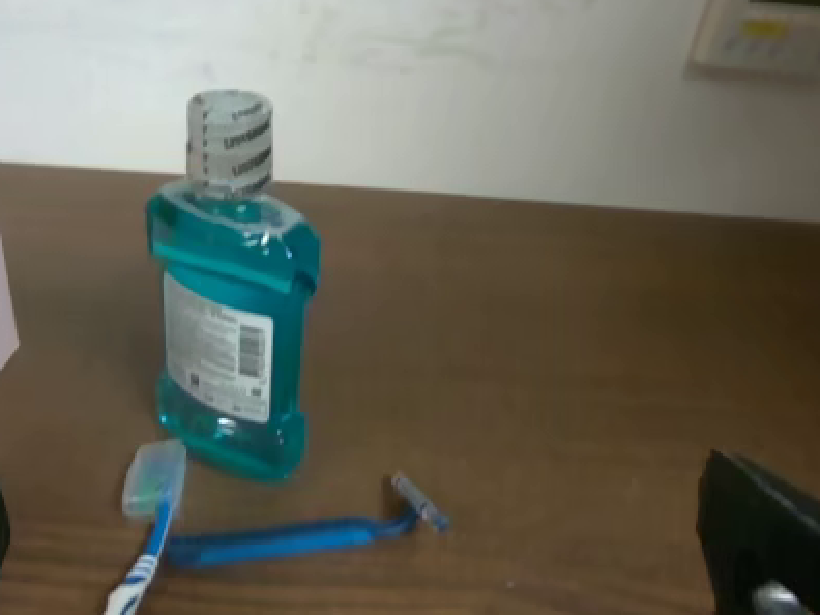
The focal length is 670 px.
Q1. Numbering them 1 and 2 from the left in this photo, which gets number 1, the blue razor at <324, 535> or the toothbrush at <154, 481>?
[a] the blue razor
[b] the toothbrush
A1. [b] the toothbrush

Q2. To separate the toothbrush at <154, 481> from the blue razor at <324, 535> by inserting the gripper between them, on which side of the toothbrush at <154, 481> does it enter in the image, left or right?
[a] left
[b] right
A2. [b] right

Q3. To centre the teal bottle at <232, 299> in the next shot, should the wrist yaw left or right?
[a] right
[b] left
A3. [b] left

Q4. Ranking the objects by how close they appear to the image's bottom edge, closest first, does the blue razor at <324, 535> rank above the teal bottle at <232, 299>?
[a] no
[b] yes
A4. [b] yes

